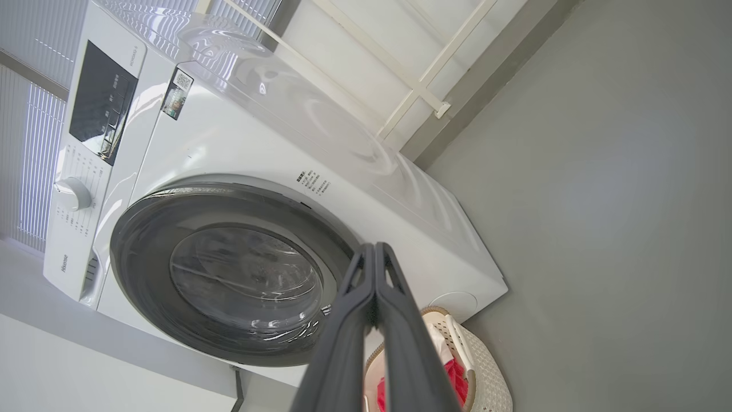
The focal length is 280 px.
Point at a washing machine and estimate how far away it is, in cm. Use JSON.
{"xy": [227, 186], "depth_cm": 39.9}
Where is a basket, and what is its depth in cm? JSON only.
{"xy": [489, 395], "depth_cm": 42.3}
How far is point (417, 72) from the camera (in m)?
1.257
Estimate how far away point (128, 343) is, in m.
1.641
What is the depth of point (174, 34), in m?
0.399
